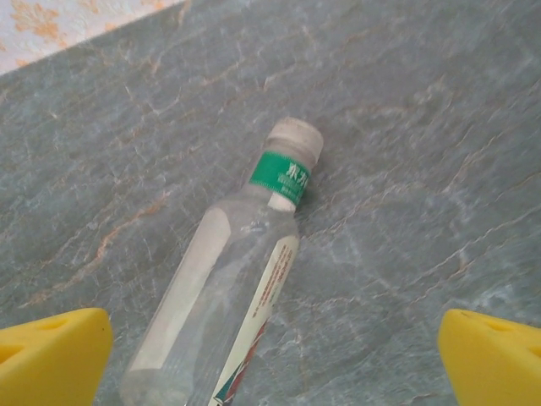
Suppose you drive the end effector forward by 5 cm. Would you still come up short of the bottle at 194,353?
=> yes
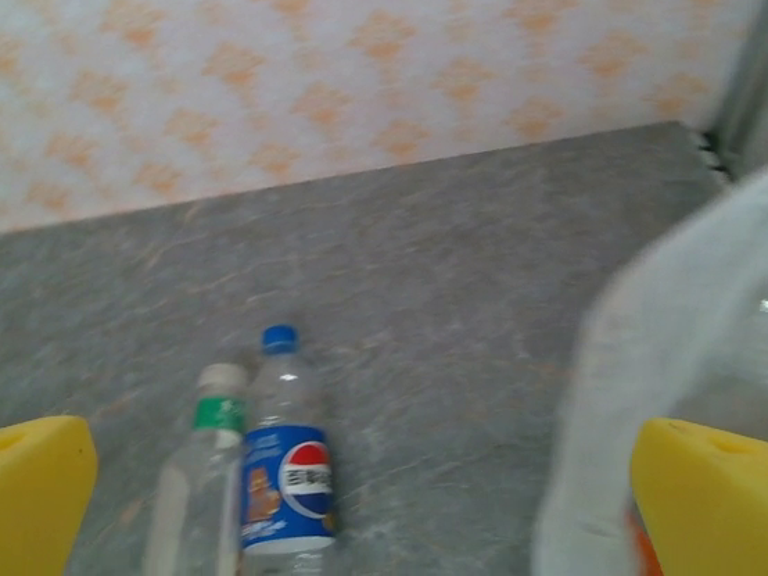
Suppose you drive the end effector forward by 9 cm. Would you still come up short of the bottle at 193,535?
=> yes
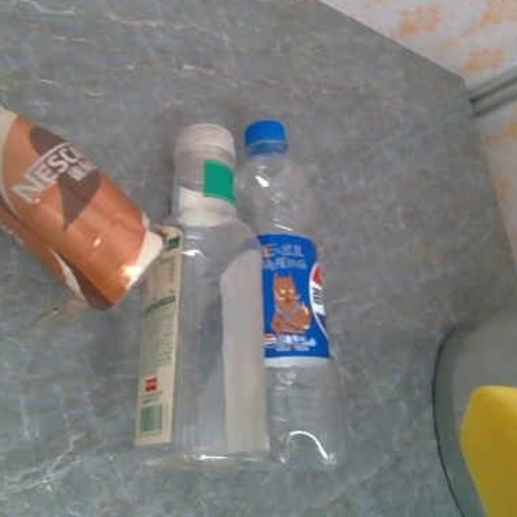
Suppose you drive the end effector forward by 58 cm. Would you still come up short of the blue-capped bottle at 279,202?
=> no
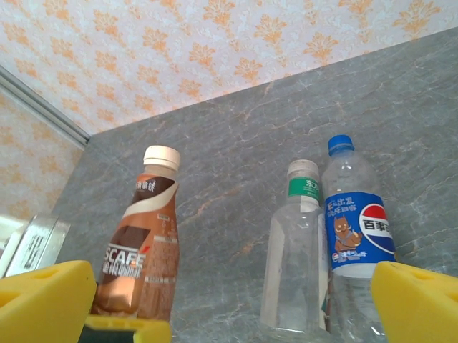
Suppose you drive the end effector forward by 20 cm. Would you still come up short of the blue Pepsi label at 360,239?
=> no
